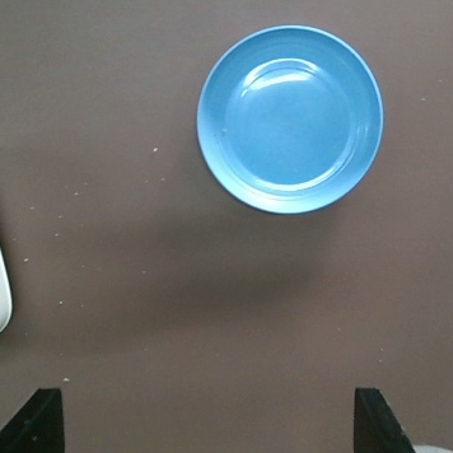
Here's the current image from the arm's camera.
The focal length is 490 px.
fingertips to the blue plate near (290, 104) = right by 63 mm, up by 145 mm, forward by 388 mm
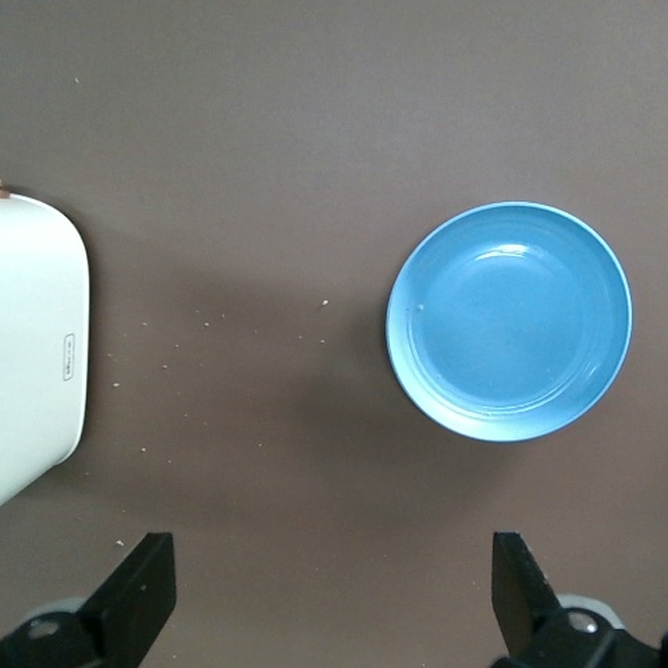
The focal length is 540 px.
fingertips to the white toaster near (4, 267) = left by 221 mm, up by 92 mm, forward by 183 mm
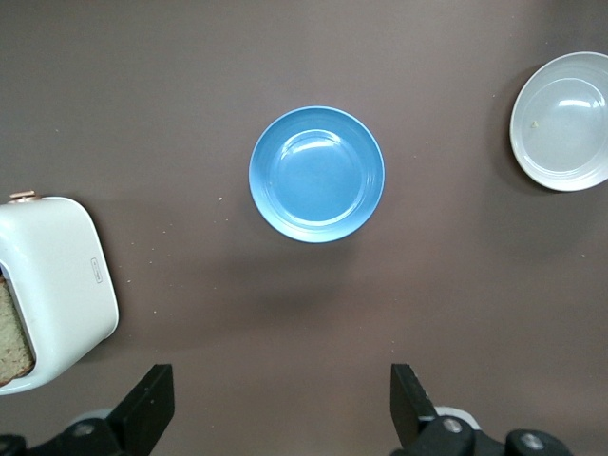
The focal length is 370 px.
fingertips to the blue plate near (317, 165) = right by 25 mm, up by 127 mm, forward by 401 mm
